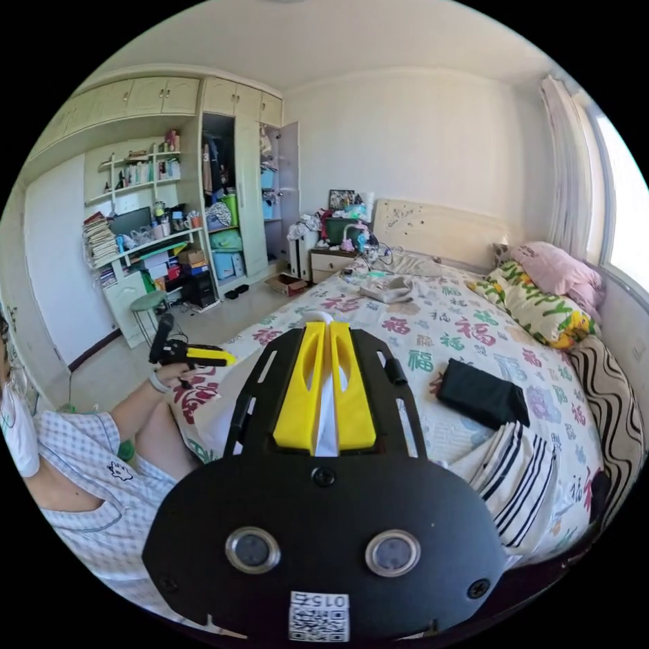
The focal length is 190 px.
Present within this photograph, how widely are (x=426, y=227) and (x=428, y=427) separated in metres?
1.820

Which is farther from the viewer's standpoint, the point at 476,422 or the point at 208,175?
the point at 208,175

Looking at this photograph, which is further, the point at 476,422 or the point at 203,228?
the point at 203,228

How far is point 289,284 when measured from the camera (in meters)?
1.951

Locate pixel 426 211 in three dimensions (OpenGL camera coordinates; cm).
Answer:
(95.8, 106.7, -150.2)

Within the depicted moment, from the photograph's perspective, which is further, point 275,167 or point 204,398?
point 275,167

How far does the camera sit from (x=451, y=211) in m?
1.376

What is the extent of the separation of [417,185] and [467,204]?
0.512 metres

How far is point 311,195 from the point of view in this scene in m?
2.006

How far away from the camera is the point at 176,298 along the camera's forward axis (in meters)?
1.827

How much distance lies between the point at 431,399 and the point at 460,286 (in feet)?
3.352

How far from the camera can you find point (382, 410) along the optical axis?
0.066m

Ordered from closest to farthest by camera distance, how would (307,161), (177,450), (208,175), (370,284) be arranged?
(177,450), (370,284), (208,175), (307,161)

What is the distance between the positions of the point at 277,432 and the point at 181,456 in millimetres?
528

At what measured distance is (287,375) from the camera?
0.081 metres

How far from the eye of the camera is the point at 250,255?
210.1cm

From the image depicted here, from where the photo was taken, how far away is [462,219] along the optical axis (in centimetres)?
135.0

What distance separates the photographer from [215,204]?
5.207 feet

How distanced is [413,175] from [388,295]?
1.493 meters

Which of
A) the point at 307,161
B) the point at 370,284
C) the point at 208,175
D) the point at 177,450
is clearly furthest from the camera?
the point at 307,161

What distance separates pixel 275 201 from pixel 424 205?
1.820 m

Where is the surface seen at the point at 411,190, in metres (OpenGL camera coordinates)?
(0.829, 1.293, -1.495)

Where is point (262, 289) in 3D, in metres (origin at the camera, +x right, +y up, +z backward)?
(-0.707, 0.398, -2.130)
